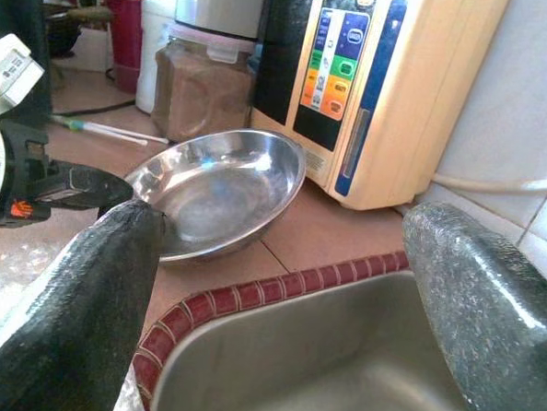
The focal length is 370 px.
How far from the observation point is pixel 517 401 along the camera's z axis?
61mm

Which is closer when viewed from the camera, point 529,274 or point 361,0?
point 529,274

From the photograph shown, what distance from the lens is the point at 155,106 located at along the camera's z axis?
0.519 metres

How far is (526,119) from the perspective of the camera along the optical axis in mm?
391

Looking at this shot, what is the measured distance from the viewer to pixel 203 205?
0.962 ft

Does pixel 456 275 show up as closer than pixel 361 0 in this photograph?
Yes

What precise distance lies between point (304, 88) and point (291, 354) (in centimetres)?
28.1

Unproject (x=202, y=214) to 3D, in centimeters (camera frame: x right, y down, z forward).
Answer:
(-5.6, 0.7, 28.6)

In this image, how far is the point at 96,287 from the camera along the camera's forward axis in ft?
0.208

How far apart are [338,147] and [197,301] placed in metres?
0.218

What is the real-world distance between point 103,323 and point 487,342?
2.70 inches

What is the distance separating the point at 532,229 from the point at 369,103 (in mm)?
225

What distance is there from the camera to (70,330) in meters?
0.056

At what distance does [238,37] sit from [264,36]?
3.4 centimetres

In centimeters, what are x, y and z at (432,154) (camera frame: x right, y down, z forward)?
(18.2, -5.9, 42.2)

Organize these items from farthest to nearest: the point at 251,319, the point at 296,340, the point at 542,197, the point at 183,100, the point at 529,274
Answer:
the point at 183,100, the point at 542,197, the point at 296,340, the point at 251,319, the point at 529,274

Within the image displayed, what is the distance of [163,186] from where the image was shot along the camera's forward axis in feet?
1.041

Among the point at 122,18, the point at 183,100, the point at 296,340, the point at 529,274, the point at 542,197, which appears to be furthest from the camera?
the point at 122,18

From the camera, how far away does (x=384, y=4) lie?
32.3 cm

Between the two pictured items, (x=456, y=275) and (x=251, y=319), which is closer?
(x=456, y=275)

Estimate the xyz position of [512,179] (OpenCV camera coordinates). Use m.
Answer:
(0.262, -0.029, 0.404)

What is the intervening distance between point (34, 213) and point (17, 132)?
49mm

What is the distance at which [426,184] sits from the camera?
1.526ft
